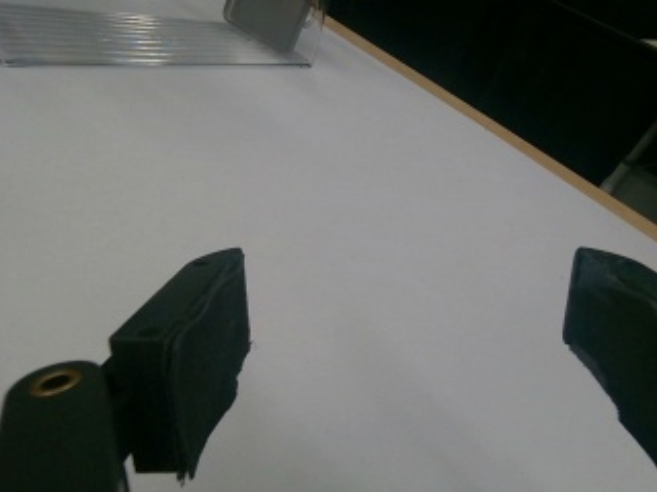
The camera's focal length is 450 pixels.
Prompt: Tell me the distance from the camera to pixel (228, 25).
Response: 44.6 cm

Prompt: Depth to pixel (434, 324), please.
Response: 21.8 cm

Prompt: Find the tray and give the pixel. Answer "can't see it" if you can't see it.
Response: (138, 35)

